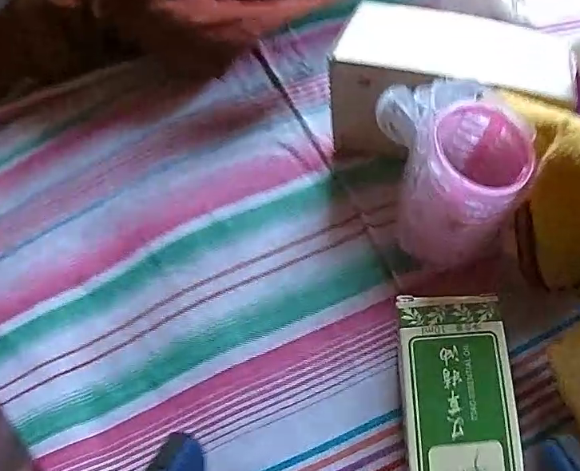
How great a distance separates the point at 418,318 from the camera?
135 millimetres

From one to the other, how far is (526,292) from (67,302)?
0.631 feet

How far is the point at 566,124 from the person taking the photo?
0.128 metres

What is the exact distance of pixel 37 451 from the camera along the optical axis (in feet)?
0.548

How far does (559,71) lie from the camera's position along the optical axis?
0.165 m

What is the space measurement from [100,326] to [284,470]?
99 millimetres

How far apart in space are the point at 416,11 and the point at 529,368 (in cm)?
15.7

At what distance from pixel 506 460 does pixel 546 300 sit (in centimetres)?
7.7

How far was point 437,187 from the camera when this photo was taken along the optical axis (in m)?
0.132

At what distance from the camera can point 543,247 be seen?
0.443ft

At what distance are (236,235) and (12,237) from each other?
13.3 cm

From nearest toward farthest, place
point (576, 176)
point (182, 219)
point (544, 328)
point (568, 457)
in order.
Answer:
point (568, 457), point (576, 176), point (544, 328), point (182, 219)

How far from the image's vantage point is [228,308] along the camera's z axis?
0.186m

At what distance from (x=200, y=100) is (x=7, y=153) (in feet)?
0.449

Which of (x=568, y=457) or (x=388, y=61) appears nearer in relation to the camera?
(x=568, y=457)

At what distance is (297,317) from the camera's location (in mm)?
178

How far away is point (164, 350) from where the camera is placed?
0.181 m

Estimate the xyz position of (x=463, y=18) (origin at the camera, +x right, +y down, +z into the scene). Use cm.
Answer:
(7.2, -9.8, 19.2)

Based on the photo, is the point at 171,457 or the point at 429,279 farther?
the point at 429,279

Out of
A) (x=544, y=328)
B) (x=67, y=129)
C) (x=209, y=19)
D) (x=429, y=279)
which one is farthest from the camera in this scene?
(x=67, y=129)

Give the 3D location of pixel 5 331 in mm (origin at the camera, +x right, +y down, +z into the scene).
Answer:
(-138, 40, 204)

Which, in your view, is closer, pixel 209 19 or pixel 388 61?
pixel 388 61

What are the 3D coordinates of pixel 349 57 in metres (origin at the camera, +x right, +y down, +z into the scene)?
(0.021, -0.069, 0.181)
